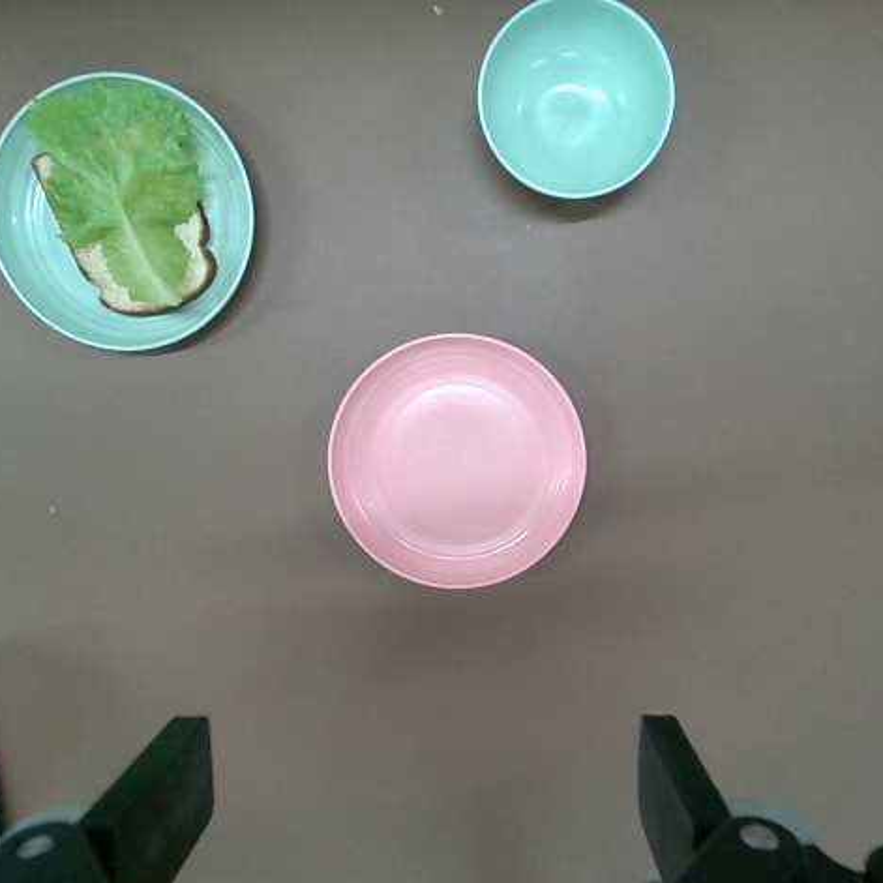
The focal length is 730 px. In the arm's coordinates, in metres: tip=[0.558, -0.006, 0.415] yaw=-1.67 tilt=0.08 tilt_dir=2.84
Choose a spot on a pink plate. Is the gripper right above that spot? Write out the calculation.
Pink plate: at (456, 441)
Spot straight below the gripper: (468, 450)
Offset right in the picture: about -0.009 m
Offset up in the picture: about 0.007 m
Picture right, in the arm's axes = (cos(yaw), sin(yaw)) = (cos(-1.67), sin(-1.67)) = (-0.099, -0.995)
Picture up, in the arm's axes = (-sin(yaw), cos(yaw)) = (0.995, -0.099)
Move = offset right * picture right + offset up * picture up = -0.009 * (-0.099, -0.995) + 0.007 * (0.995, -0.099) = (0.008, 0.008) m
New position = tip + move = (0.558, -0.006) + (0.008, 0.008) = (0.566, 0.002) m
Length of the move = sqrt(0.008^2 + 0.008^2) = 0.011 m
Lined up (within 0.02 m)? 0.011 < 0.02, so yes
